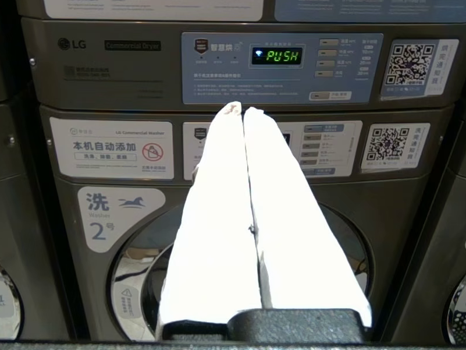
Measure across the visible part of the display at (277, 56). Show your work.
Physical span ≈ 7.0 cm
Endpoints: (252, 56), (302, 56)
Apparent span = 302 − 252 = 50 px
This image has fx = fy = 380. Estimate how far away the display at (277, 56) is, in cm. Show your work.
Depth = focal length × physical span ÷ apparent span = 380 × 7.0 ÷ 50 = 53.2 cm
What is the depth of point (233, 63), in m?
0.526
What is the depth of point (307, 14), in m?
0.501
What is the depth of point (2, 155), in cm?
61.9
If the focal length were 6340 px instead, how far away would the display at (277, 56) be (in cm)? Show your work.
Depth = focal length × physical span ÷ apparent span = 6340 × 7.0 ÷ 50 = 887.6 cm
